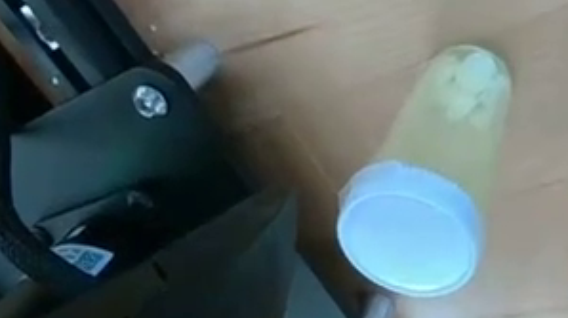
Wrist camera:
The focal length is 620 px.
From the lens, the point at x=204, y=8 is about 7.2 inches away.
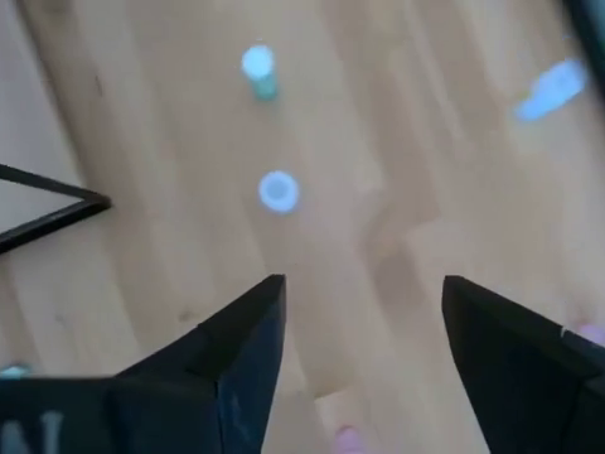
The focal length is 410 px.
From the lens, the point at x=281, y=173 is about 16.2 inches away.
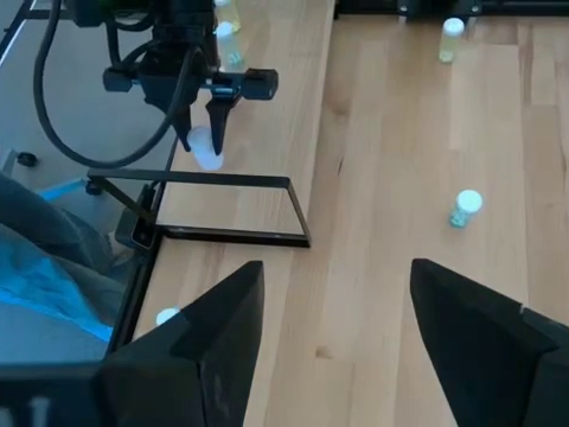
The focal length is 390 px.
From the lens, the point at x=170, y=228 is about 20.3 inches away.
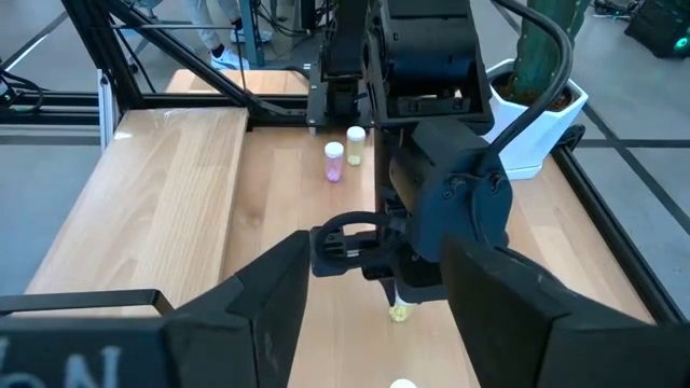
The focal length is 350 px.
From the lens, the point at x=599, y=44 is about 117.6 inches away.
